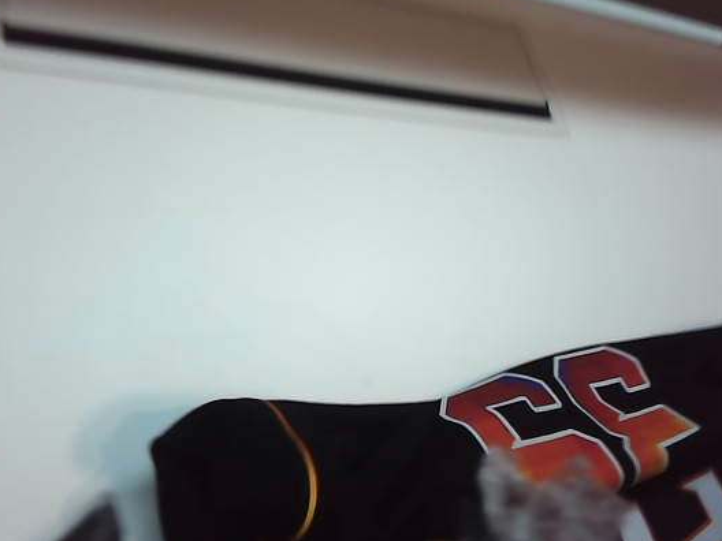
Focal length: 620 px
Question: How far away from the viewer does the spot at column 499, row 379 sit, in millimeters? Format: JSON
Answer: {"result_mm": 336}

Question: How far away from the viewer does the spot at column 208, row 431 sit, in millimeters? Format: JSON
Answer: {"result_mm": 225}

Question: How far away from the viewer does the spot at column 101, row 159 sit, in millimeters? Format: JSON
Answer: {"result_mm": 314}

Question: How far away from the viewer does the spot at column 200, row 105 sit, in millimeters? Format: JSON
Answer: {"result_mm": 355}

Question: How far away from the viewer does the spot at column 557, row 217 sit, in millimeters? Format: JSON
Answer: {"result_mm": 438}

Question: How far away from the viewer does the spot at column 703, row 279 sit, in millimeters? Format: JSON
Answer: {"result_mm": 475}

